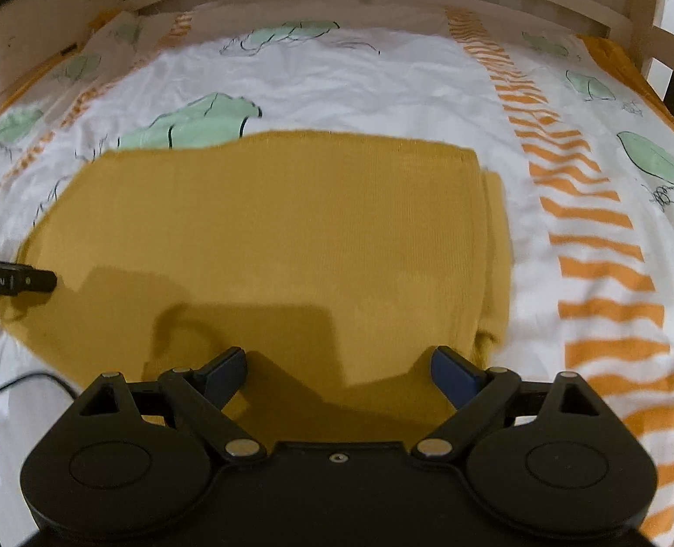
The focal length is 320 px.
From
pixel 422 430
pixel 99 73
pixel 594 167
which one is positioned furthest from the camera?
pixel 99 73

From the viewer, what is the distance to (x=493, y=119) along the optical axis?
278mm

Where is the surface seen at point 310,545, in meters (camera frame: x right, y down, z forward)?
(-0.004, 0.038, 0.034)

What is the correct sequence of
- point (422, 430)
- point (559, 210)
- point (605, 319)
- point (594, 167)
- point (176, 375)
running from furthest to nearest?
point (594, 167) → point (559, 210) → point (605, 319) → point (422, 430) → point (176, 375)

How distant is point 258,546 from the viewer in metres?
0.033

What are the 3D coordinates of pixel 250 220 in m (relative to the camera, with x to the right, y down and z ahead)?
(-0.054, -0.033, 0.198)

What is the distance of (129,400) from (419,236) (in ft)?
0.532

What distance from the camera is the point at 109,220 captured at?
220 mm

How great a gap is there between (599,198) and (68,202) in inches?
19.88

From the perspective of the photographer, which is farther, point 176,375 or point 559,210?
point 559,210

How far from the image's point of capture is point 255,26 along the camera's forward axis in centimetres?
65.7

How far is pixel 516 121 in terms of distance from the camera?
279 mm

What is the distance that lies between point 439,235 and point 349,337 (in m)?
0.082

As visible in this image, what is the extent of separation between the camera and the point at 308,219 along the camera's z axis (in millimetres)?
194

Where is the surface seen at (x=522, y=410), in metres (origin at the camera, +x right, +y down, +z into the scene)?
(0.052, 0.038, 0.074)

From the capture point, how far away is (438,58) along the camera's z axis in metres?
0.390

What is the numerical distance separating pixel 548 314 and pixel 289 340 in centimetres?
14.0

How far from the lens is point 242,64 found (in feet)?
1.487

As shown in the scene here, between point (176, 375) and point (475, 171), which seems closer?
point (176, 375)

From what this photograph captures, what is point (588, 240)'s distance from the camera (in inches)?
7.08

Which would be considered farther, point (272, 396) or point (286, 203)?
point (286, 203)

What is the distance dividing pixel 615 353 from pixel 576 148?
0.225m

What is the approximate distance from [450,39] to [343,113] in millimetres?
436
